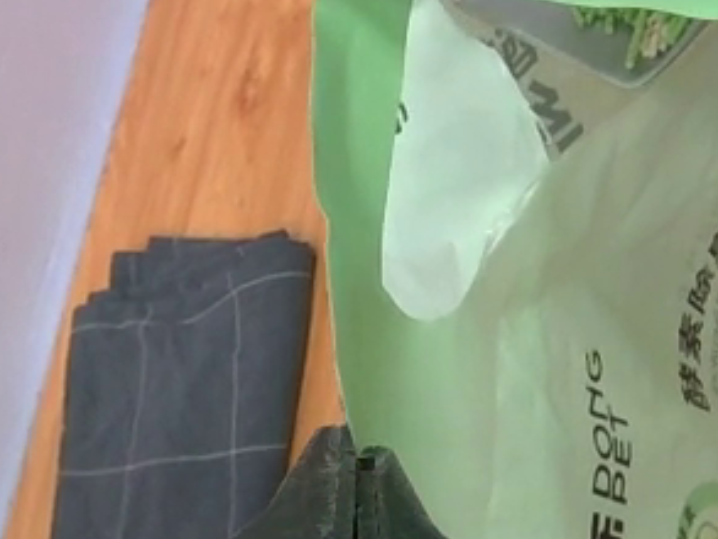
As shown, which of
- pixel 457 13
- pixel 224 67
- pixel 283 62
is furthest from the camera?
pixel 224 67

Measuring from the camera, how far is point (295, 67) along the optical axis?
0.63m

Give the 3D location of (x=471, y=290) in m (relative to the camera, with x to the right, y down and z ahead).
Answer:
(0.020, 0.004, 0.171)

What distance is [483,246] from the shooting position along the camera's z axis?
0.565 ft

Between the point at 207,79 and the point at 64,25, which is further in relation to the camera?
the point at 64,25

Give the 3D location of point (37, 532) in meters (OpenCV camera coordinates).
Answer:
(-0.221, 0.182, 0.647)

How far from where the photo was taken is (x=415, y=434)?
158 mm

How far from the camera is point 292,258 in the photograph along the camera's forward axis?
544mm

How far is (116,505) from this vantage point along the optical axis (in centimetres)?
55.9

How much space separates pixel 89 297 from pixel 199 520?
0.20 meters

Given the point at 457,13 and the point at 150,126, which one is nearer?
the point at 457,13

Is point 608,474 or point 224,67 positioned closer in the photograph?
point 608,474

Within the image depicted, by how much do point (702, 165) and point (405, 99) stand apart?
80mm

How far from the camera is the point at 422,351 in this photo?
0.534 feet

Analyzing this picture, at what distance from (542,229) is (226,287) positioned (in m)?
0.40

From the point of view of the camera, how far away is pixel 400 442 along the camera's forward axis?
0.507ft

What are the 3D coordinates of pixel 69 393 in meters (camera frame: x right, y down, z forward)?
(-0.188, 0.081, 0.618)

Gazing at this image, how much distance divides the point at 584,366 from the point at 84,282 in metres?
0.58

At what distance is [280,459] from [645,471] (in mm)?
334

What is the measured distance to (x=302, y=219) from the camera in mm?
581

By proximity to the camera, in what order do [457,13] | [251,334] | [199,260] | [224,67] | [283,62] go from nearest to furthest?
[457,13] < [251,334] < [199,260] < [283,62] < [224,67]

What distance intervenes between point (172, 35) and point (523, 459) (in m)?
0.63

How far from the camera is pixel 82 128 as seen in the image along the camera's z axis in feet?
2.49
